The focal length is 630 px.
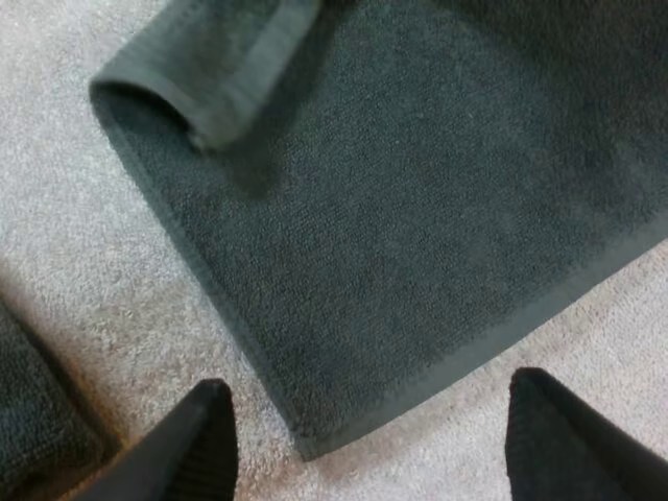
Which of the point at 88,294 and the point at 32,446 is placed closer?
the point at 32,446

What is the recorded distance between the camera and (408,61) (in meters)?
0.309

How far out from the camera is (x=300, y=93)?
0.993 feet

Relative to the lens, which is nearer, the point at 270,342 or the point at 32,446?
the point at 32,446

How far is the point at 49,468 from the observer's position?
233mm

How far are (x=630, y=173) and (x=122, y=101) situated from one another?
24.2cm

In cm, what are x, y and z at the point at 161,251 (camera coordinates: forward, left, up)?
(28.7, 8.4, 0.5)

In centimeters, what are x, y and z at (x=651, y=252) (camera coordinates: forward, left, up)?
(30.3, -14.4, 0.5)

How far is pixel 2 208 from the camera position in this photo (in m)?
0.285

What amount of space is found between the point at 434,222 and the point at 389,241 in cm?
2.3

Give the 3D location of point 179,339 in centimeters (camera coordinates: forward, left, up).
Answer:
(28.1, 7.4, -3.4)

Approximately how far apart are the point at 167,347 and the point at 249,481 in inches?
2.68

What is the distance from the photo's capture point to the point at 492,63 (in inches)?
12.27

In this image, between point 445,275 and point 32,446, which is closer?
point 32,446

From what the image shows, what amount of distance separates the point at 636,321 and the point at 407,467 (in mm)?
125

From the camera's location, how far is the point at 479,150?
0.304 metres

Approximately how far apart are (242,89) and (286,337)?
11.9cm

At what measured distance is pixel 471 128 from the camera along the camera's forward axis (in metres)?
0.306

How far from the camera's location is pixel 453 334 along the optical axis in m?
0.289

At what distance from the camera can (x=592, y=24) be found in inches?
12.54

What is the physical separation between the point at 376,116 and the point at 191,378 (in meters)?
0.148
